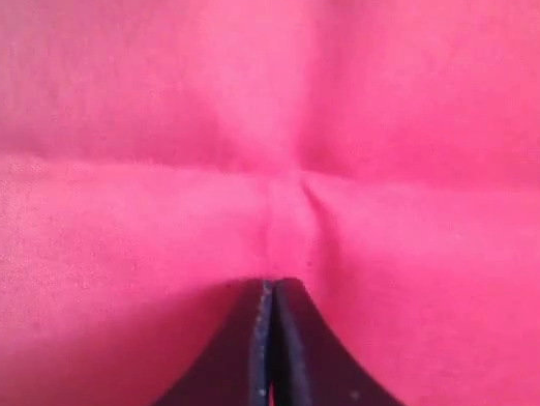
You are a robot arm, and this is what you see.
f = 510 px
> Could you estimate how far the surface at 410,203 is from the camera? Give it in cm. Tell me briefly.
About 12.9 cm from the camera.
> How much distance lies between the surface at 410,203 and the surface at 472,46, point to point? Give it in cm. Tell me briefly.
Estimated: 4.1 cm.
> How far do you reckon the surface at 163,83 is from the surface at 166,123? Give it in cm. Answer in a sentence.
They're about 1.0 cm apart.
